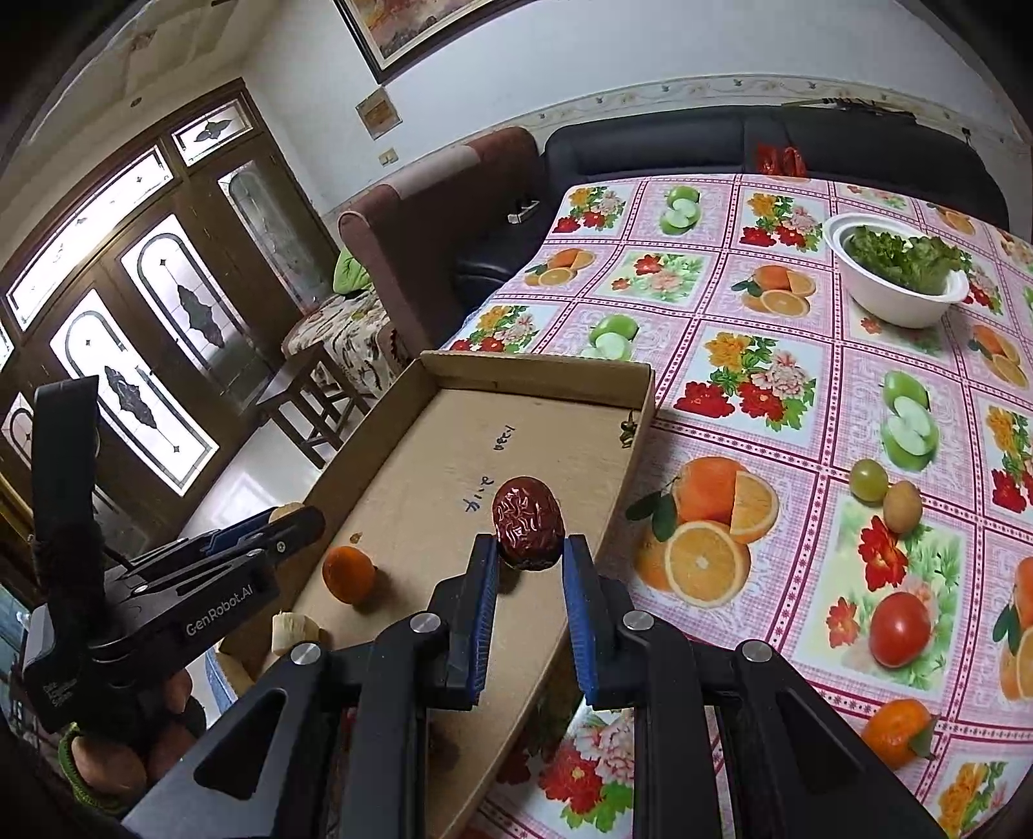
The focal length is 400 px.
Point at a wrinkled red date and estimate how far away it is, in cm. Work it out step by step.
Location: (525, 511)
Opposite edges: (517, 477), (539, 570)
Size in pixels = √((539 - 517)² + (570 - 477)²) = 96 px
Real size ≈ 3.1 cm
Distance = focal length × real size / size in pixels = 400 × 3.1 / 96 = 12.9 cm
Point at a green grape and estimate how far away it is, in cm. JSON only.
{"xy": [862, 485], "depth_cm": 15.6}
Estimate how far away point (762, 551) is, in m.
0.172
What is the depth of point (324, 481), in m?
0.270
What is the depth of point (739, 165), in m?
0.933
